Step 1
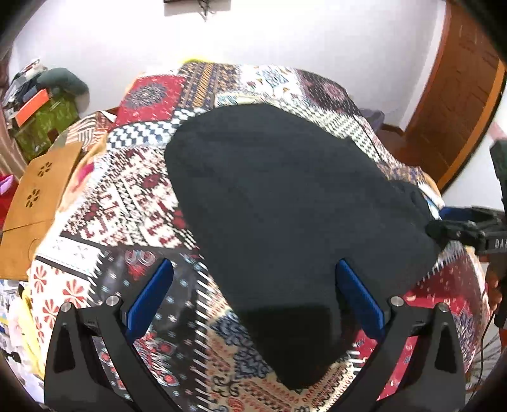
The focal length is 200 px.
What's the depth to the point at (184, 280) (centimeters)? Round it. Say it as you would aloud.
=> Seventeen centimetres.
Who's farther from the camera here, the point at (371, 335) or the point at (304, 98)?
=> The point at (304, 98).
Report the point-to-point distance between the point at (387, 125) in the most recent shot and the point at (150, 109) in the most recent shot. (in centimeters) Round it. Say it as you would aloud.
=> Two hundred twenty centimetres.
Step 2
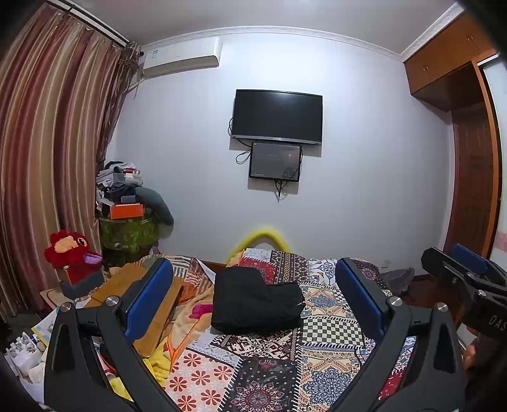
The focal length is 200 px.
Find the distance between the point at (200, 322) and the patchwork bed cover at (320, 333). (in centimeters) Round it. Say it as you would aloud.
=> Thirty-seven centimetres.
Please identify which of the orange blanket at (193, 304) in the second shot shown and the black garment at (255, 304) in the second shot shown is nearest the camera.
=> The black garment.
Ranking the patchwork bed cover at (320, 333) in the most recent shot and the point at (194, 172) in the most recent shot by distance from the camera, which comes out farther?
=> The point at (194, 172) in the most recent shot.
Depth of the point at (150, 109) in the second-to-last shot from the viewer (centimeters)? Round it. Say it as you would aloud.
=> Thirty-seven centimetres.
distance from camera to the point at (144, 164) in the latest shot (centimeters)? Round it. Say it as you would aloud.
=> One hundred sixty-eight centimetres.
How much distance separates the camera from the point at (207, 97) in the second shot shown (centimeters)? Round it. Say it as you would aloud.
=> One hundred fifty-four centimetres.
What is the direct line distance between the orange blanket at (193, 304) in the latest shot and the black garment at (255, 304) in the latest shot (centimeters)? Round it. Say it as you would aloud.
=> Thirty-one centimetres.
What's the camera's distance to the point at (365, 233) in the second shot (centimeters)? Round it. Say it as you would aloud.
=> One hundred fifty-seven centimetres.
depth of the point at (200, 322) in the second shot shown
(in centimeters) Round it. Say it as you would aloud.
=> Fifty-three centimetres.
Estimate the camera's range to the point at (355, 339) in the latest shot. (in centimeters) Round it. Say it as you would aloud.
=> Forty-one centimetres.
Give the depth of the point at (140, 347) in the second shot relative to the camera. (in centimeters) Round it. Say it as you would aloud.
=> Forty-one centimetres.
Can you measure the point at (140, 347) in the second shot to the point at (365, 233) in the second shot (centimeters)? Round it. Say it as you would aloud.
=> One hundred eighty-two centimetres.
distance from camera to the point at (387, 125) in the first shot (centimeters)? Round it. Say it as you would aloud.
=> One hundred sixty-two centimetres.
